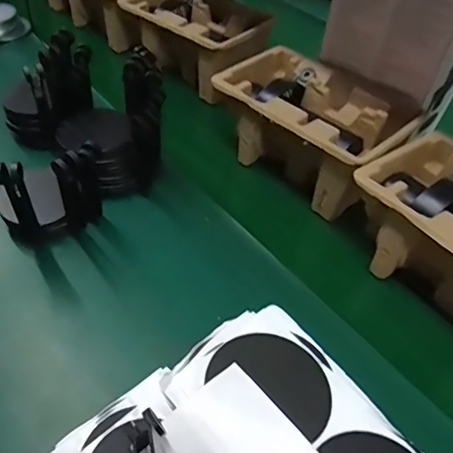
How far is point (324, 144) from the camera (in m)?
0.55
